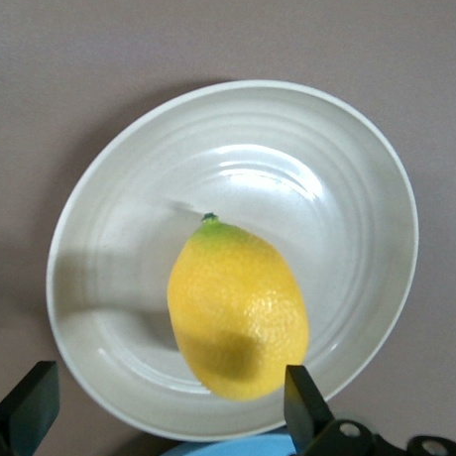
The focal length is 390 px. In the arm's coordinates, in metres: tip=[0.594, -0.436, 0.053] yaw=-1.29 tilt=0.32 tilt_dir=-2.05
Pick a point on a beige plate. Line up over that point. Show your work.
Beige plate: pixel (352, 173)
Spot straight below the gripper: (156, 326)
Gap right in the image ≈ 0.108 m
Gap up in the image ≈ 0.078 m
Image right, in the arm's axes = (cos(yaw), sin(yaw)) = (cos(-1.29), sin(-1.29)) = (0.277, -0.961)
Image up, in the arm's axes = (-sin(yaw), cos(yaw)) = (0.961, 0.277)
Move = gap right * image right + gap up * image up = 0.108 * (0.277, -0.961) + 0.078 * (0.961, 0.277) = (0.105, -0.082) m
Goal = tip + move = (0.594, -0.436) + (0.105, -0.082) = (0.699, -0.518) m
Distance to move = sqrt(0.105^2 + (-0.082)^2) = 0.133 m
Lined up before the move (within 0.02 m)? 0.133 >= 0.02, so no
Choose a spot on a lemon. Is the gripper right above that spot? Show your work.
Lemon: pixel (238, 309)
Spot straight below the gripper: (156, 326)
Gap right in the image ≈ 0.028 m
Gap up in the image ≈ 0.035 m
Image right, in the arm's axes = (cos(yaw), sin(yaw)) = (cos(-1.29), sin(-1.29)) = (0.277, -0.961)
Image up, in the arm's axes = (-sin(yaw), cos(yaw)) = (0.961, 0.277)
Move = gap right * image right + gap up * image up = 0.028 * (0.277, -0.961) + 0.035 * (0.961, 0.277) = (0.041, -0.017) m
Goal = tip + move = (0.594, -0.436) + (0.041, -0.017) = (0.635, -0.453) m
Distance to move = sqrt(0.041^2 + (-0.017)^2) = 0.044 m
Lined up (within 0.02 m)? 0.044 >= 0.02, so no
